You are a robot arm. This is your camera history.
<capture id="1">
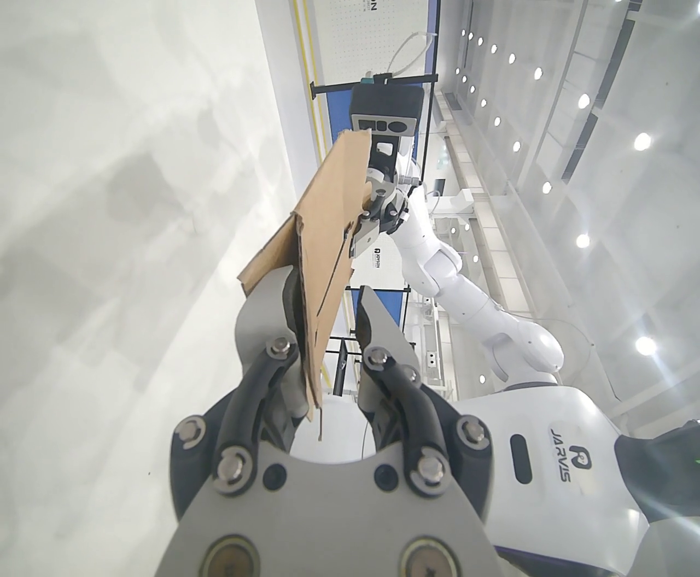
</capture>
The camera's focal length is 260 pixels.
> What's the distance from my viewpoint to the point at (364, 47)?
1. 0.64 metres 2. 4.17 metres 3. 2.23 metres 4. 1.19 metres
3.
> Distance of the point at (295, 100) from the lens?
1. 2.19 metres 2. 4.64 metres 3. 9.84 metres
1.
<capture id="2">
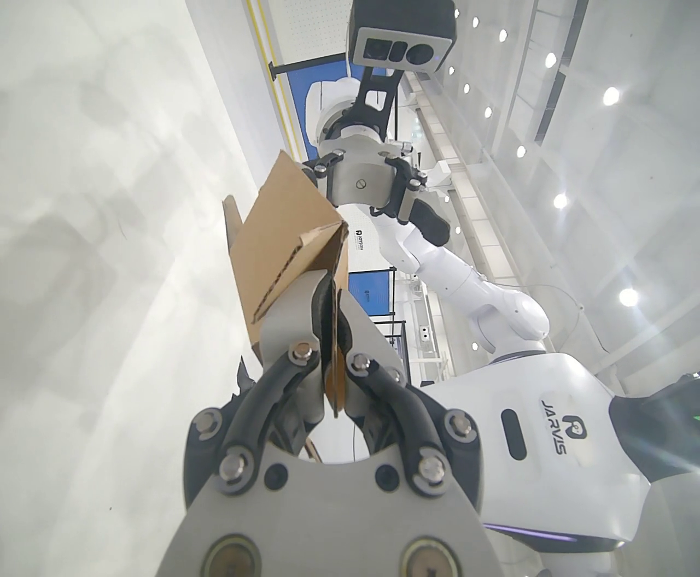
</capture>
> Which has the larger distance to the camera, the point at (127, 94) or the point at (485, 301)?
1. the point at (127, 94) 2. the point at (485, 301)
2.
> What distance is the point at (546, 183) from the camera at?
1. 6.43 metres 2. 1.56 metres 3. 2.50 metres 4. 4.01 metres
4.
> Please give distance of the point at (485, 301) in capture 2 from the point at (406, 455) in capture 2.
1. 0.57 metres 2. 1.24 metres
1.
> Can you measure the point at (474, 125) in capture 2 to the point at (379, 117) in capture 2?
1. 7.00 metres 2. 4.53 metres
1.
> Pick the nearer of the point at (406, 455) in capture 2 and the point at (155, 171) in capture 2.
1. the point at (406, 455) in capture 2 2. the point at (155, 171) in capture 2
1.
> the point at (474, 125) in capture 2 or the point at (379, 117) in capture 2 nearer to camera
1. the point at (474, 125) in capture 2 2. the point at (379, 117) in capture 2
2.
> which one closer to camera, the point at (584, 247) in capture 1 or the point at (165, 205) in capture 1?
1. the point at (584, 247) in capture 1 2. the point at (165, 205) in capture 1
2.
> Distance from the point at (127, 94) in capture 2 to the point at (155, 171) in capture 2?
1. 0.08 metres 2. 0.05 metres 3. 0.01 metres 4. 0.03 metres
1.
